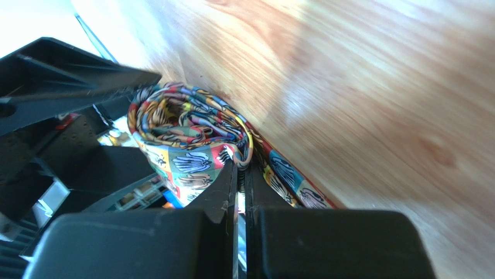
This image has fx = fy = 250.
- fingertip-to-fabric near <191, 133> lateral offset: Left by 3.1 centimetres.
